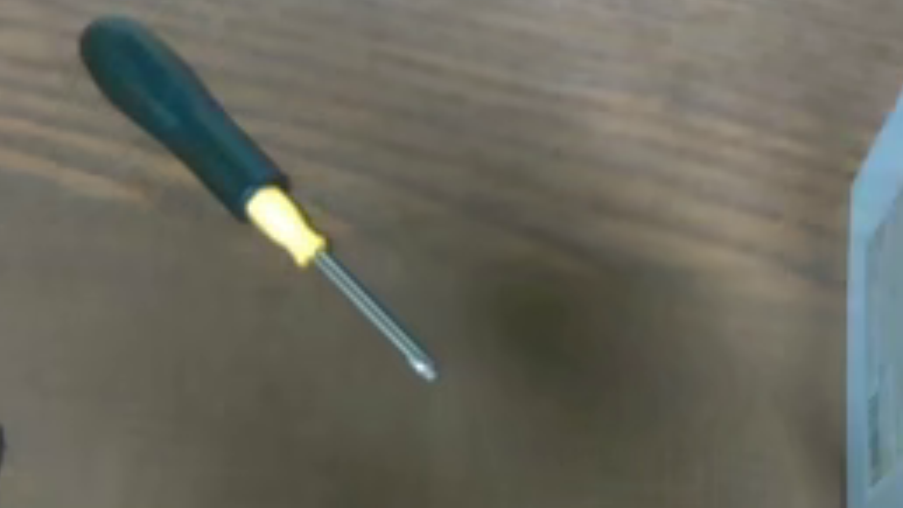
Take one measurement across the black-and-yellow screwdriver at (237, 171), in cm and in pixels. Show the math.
Physical span ≈ 15.4 cm
Endpoints: (91, 24), (437, 371)
Span in pixels = √((437 − 91)² + (371 − 24)²) = 490 px
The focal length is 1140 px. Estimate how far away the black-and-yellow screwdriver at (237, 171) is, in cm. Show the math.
Depth = focal length × physical span / span in pixels = 1140 × 15.4 / 490 = 35.8 cm
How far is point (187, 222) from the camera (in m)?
0.337
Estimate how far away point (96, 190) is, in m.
0.337
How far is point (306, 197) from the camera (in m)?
0.346
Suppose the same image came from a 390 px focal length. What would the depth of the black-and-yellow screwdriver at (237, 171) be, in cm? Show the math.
Depth = focal length × physical span / span in pixels = 390 × 15.4 / 490 = 12.3 cm
